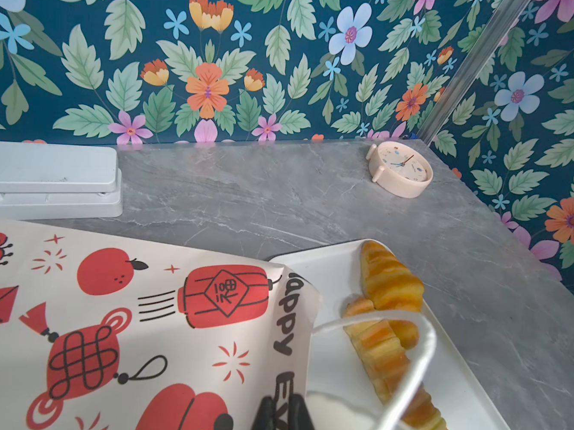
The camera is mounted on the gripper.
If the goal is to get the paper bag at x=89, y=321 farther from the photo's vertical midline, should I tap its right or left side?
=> right
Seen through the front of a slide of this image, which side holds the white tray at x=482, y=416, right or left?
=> right
